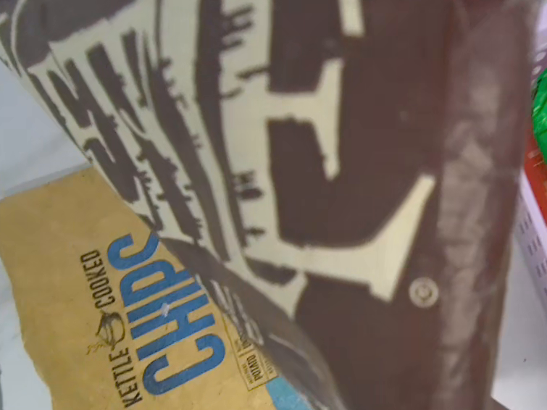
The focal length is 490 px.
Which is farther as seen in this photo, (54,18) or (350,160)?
(54,18)

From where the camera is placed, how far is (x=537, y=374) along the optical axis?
28.8 centimetres

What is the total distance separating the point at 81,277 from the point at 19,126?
0.130m

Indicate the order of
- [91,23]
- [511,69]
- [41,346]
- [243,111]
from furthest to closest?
[41,346]
[91,23]
[243,111]
[511,69]

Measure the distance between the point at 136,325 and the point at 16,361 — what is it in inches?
3.75

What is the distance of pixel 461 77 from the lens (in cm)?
5.3

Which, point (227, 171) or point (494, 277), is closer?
point (494, 277)

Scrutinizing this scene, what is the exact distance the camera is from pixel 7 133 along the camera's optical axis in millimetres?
445

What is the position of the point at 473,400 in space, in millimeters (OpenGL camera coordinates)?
(27, -25, -61)

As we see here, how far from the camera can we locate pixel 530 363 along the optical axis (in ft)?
0.955

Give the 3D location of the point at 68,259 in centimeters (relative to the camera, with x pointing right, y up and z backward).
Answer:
(-13.0, -3.8, -38.6)

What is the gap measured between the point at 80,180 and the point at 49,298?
7.9 cm

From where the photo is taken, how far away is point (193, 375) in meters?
0.342

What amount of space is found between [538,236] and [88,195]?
1.006ft

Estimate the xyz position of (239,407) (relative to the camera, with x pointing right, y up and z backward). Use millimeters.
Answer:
(-20, -125, -330)

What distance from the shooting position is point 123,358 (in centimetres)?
36.3

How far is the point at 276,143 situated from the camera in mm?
69

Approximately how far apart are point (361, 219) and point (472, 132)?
17mm

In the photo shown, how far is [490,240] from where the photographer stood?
0.056 m

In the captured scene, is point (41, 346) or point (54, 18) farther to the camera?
point (41, 346)

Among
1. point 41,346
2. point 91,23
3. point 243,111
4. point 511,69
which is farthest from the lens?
point 41,346

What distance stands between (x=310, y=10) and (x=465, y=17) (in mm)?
18

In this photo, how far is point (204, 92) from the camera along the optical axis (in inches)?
3.09
